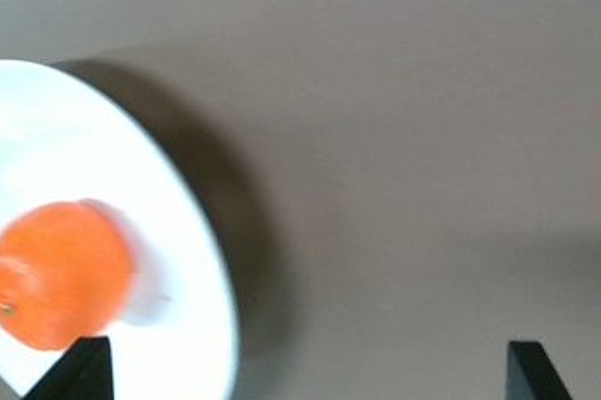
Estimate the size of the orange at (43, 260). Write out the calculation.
Real size ≈ 6.8 cm
Opposite edges: (8, 225), (106, 323)
Size in the image = √((106 − 8)² + (323 − 225)²) = 139 px
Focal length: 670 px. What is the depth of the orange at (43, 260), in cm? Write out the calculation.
Distance = focal length × real size ÷ size in the image = 670 × 6.8 ÷ 139 = 32.8 cm
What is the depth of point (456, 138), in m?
0.26
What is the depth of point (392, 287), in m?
0.29
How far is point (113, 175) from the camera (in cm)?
32.9
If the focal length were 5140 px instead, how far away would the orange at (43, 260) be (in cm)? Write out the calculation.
Distance = focal length × real size ÷ size in the image = 5140 × 6.8 ÷ 139 = 251.5 cm
